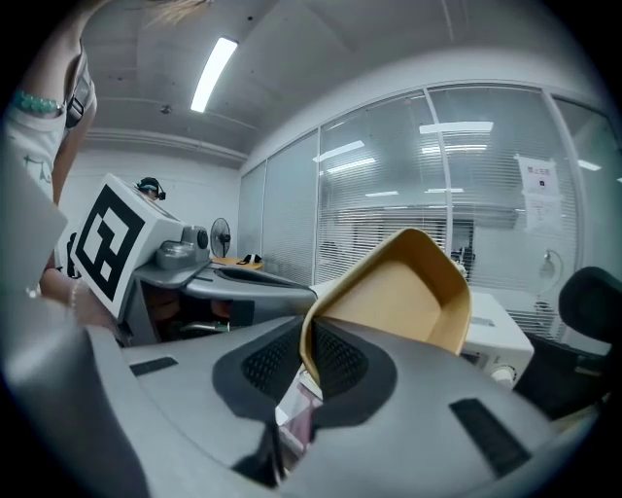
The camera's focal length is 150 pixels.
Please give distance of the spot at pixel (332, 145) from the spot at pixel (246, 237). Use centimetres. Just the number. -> 207.1
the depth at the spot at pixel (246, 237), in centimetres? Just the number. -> 254.7
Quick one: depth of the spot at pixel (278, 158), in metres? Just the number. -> 1.889
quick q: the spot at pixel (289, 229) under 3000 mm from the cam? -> yes
